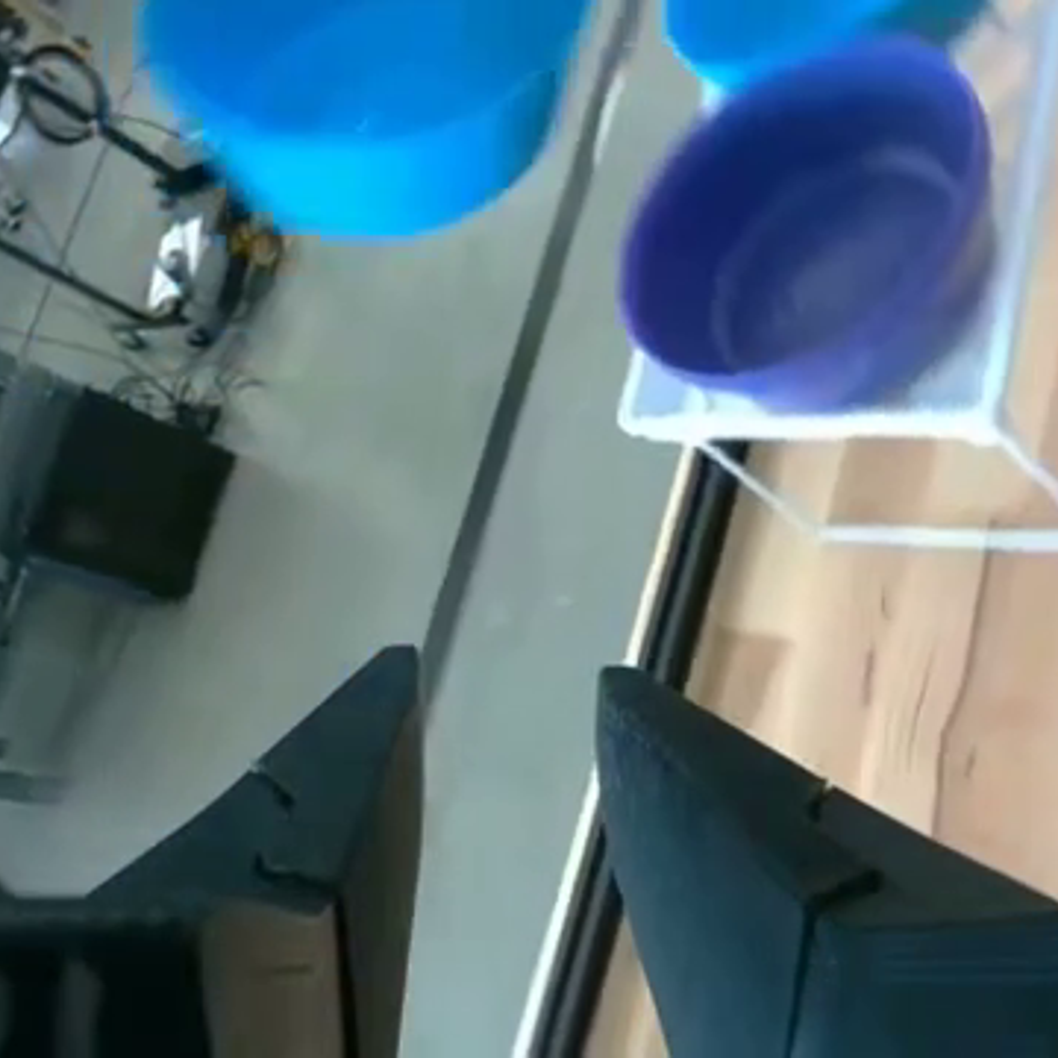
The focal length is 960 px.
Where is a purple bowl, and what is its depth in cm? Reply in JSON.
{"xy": [809, 251], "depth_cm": 33.6}
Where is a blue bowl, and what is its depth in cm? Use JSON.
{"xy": [371, 104], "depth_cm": 25.2}
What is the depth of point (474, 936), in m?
1.591
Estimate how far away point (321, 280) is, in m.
2.794
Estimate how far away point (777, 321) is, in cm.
33.5
